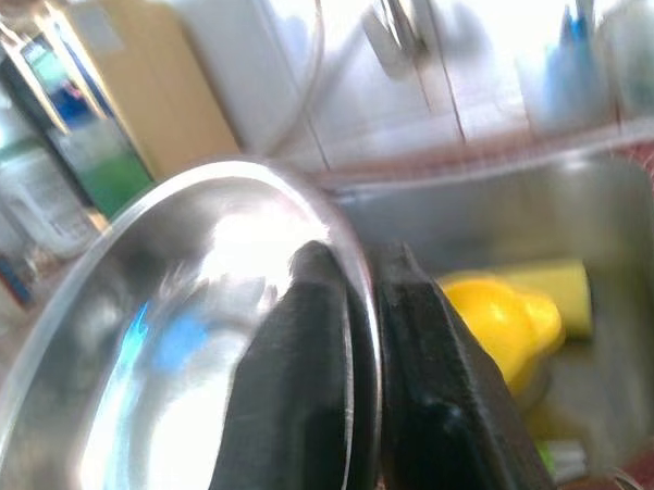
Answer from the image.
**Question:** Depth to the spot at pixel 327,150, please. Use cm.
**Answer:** Its depth is about 60.5 centimetres.

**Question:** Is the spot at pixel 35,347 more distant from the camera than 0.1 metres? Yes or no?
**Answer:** yes

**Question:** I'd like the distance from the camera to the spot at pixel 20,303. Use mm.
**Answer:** Around 524 millimetres.

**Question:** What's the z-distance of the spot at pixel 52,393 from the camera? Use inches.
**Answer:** 6.6 inches from the camera.

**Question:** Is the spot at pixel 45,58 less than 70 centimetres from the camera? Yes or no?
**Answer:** yes

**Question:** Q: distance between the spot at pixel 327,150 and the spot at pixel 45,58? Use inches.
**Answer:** About 14.0 inches apart.

